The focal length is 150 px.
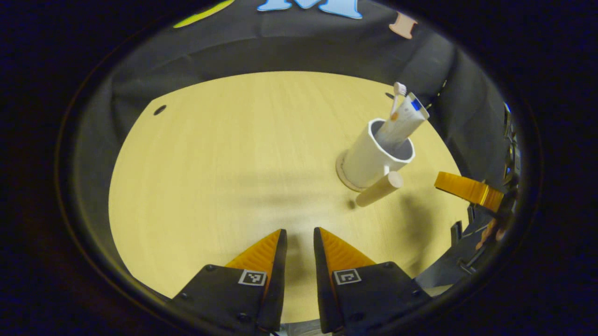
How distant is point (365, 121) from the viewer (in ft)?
1.355

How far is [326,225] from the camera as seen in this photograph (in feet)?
0.819
